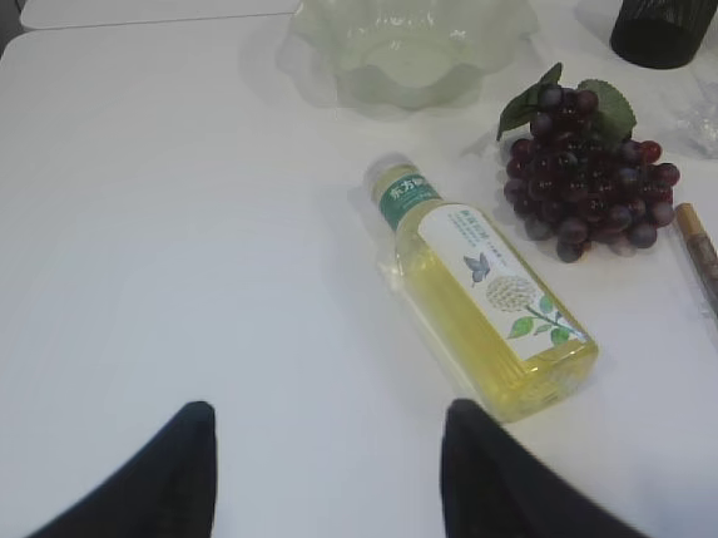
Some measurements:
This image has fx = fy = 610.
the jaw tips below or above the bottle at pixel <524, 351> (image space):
below
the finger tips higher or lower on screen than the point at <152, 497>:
higher
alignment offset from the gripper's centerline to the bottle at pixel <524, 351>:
right 11 centimeters, then down 8 centimeters
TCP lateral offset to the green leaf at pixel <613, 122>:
right 22 centimeters
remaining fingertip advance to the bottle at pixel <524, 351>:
20 centimeters
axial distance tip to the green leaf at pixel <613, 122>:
39 centimeters
